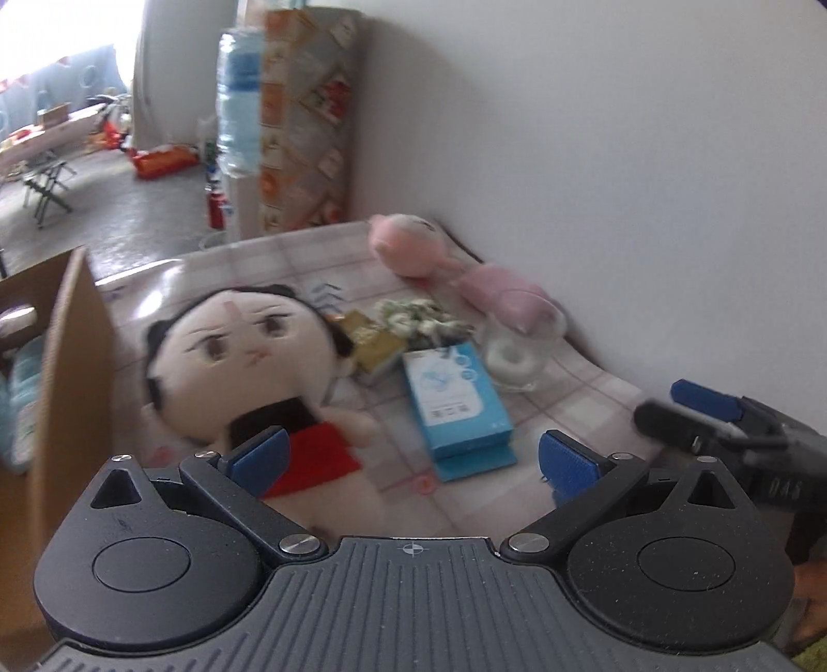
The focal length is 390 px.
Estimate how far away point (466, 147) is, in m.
0.506
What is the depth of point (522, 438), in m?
0.309
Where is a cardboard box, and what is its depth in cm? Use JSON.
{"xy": [81, 369], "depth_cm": 22.4}
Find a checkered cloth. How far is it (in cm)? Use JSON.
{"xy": [581, 400], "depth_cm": 34.7}
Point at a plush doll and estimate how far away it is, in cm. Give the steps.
Position in the image: (412, 246)
Endpoints: (369, 246), (446, 246)
Apparent span = 446 - 369 = 77 px
Actual span ≈ 9.4 cm
Depth = focal length * actual span / apparent span = 390 * 9.4 / 77 = 47.6 cm
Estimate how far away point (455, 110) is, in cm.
49.8
